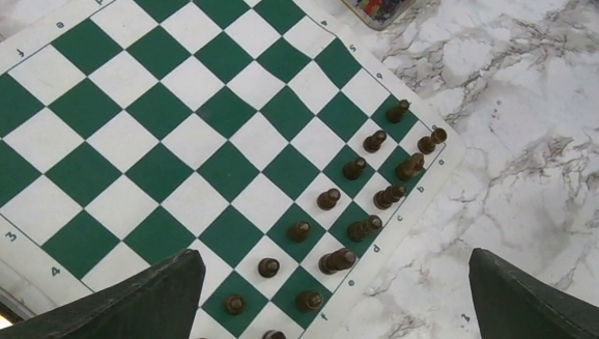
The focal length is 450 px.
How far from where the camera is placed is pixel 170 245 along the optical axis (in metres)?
0.349

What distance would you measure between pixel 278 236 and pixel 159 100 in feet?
0.479

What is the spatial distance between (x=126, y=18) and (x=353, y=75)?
0.199 meters

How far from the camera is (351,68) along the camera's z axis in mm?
434

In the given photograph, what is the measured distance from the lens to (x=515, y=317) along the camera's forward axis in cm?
10.0

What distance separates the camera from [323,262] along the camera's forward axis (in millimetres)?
361

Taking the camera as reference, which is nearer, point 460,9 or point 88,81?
point 88,81

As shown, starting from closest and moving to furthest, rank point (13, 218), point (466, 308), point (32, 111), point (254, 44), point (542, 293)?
point (542, 293) → point (13, 218) → point (32, 111) → point (466, 308) → point (254, 44)

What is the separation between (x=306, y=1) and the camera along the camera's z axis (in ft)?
1.462

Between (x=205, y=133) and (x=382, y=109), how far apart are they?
165 mm

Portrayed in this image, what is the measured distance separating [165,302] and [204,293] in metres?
0.231

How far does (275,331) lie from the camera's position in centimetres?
33.6

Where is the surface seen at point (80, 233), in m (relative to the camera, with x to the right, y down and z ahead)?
(-0.155, 0.047, 0.339)

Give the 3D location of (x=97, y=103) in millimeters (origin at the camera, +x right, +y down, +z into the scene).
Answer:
(-154, -50, 372)

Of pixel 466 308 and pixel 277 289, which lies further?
pixel 466 308

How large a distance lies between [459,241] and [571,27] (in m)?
0.332

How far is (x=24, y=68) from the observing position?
36.8cm

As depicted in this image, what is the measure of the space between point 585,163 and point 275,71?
35.5cm

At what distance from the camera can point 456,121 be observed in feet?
1.461

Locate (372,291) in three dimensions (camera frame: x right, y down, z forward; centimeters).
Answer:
(6.2, 10.4, 37.2)

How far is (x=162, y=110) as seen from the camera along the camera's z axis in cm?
38.1

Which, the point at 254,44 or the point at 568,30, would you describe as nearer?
the point at 254,44

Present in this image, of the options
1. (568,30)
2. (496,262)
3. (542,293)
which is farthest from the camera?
(568,30)
